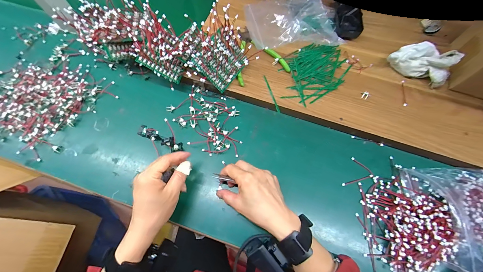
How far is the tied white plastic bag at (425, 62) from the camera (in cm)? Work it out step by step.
Endpoints: (389, 54), (447, 78)
Real span ~ 11.9 cm
Span in pixels = sqrt((447 - 389)**2 + (78 - 54)**2) = 63 px
Focal length ~ 210 px
Depth = focal length * real span / span in pixels = 210 * 11.9 / 63 = 39.7 cm
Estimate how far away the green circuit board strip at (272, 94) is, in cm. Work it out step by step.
Endpoints: (264, 75), (278, 112)
Real span ~ 7.7 cm
Span in pixels = sqrt((278 - 264)**2 + (112 - 75)**2) = 40 px
Depth = focal length * real span / span in pixels = 210 * 7.7 / 40 = 40.4 cm
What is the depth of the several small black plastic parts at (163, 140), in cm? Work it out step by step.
Endpoints: (140, 127), (183, 150)
Real span ~ 9.3 cm
Span in pixels = sqrt((183 - 140)**2 + (150 - 127)**2) = 49 px
Depth = focal length * real span / span in pixels = 210 * 9.3 / 49 = 39.9 cm
